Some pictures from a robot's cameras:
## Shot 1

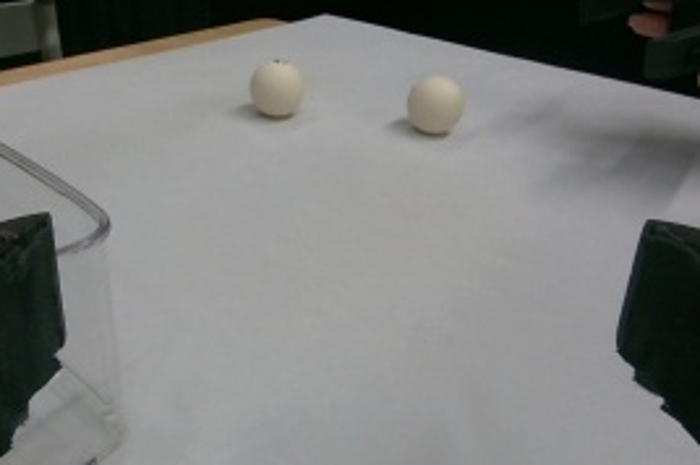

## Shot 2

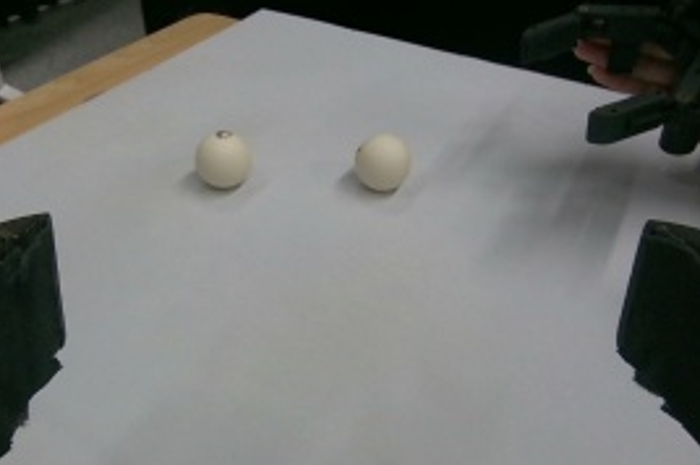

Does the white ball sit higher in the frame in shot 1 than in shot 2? yes
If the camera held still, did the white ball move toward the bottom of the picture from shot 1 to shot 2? yes
